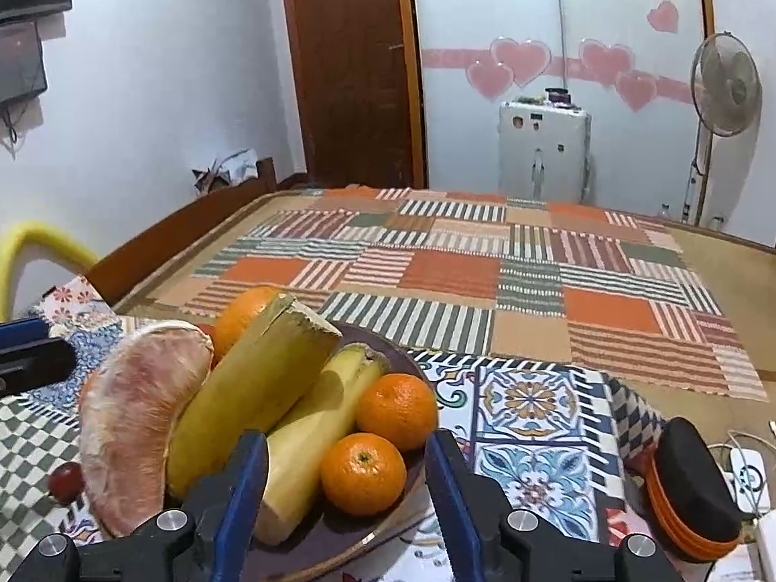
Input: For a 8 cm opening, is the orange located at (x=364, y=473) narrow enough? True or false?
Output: true
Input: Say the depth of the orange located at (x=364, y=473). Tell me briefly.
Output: Seen from the camera, the orange located at (x=364, y=473) lies at a depth of 15.4 cm.
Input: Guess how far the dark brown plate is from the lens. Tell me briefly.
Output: The range from the camera to the dark brown plate is 15.9 cm.
